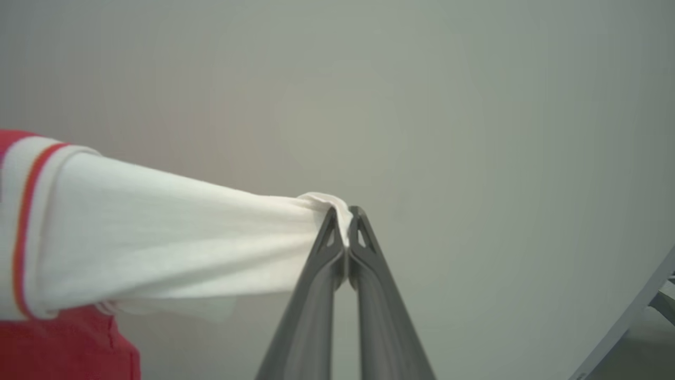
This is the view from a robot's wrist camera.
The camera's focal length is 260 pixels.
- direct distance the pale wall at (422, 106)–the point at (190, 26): 23.1 cm.
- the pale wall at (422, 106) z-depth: 28.4 cm.
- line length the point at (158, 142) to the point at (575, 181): 45.2 cm.
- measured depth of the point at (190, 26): 20.7 cm.
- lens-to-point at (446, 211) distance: 27.2 cm.
